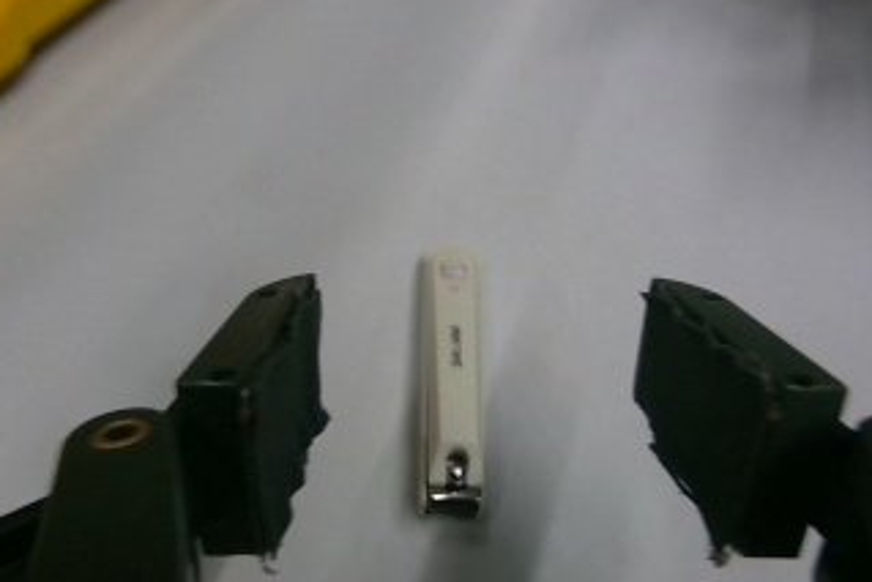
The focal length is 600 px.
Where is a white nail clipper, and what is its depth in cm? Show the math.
Pixel: (452, 403)
Edge pixels: (422, 382), (479, 382)
Apparent size = 479 - 422 = 57 px
True size ≈ 1.3 cm
Distance from the camera = focal length * true size / apparent size = 600 * 1.3 / 57 = 13.7 cm
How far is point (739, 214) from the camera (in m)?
0.186
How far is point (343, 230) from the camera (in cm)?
17.0
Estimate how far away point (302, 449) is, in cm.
8.8
